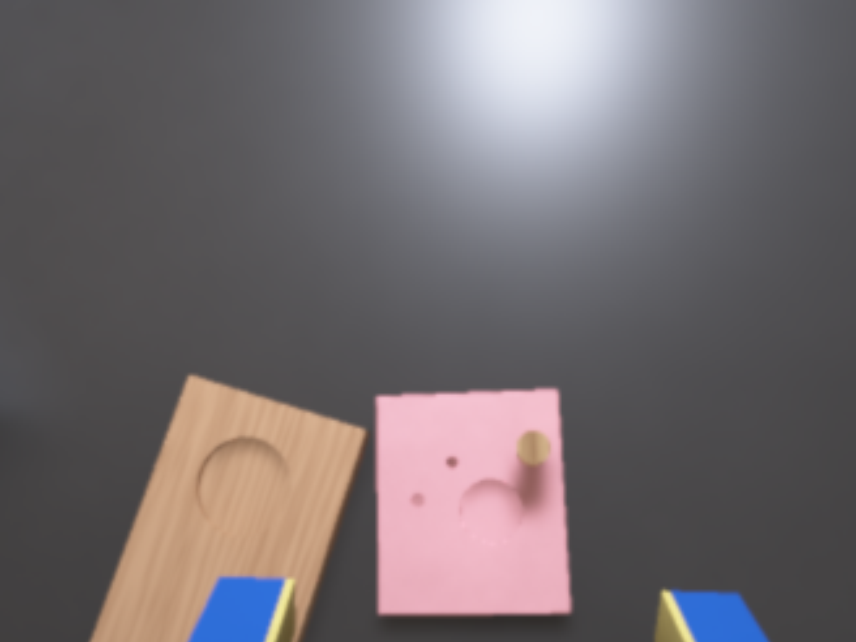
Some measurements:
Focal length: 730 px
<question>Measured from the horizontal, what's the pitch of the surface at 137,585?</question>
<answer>0 degrees.</answer>
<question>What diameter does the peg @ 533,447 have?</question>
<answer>15 millimeters.</answer>
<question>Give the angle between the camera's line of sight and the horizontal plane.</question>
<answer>75 degrees.</answer>
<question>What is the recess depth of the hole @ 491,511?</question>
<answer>4 millimeters.</answer>
